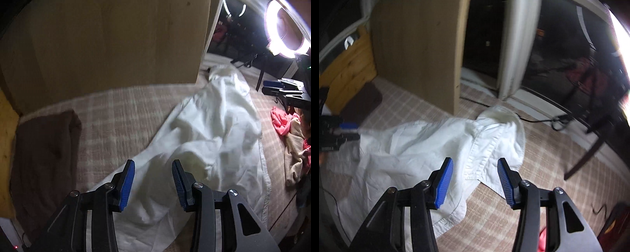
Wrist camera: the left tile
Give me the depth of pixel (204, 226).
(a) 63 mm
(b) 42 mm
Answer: b
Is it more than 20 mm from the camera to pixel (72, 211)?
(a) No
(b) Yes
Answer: b
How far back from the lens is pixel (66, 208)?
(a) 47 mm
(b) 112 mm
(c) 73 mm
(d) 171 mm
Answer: a
